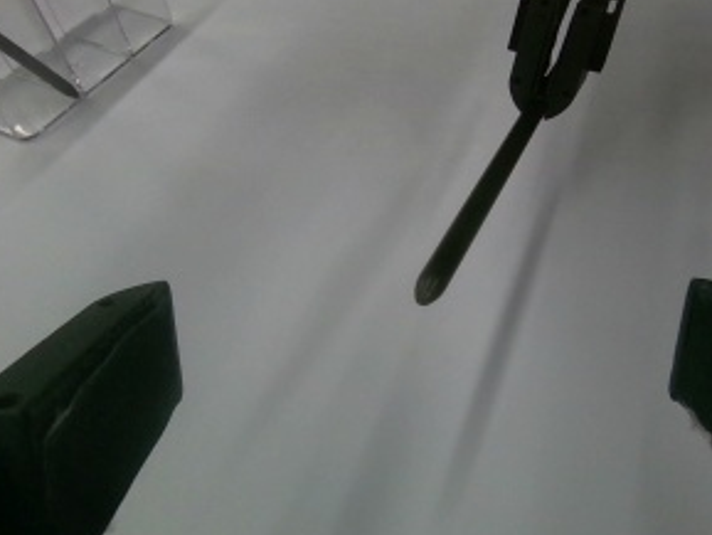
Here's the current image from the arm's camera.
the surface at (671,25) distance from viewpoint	33.0 cm
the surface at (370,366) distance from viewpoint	20.6 cm
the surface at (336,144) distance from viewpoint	27.8 cm
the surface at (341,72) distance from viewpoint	31.2 cm
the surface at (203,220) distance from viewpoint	25.0 cm
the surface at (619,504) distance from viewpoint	17.3 cm
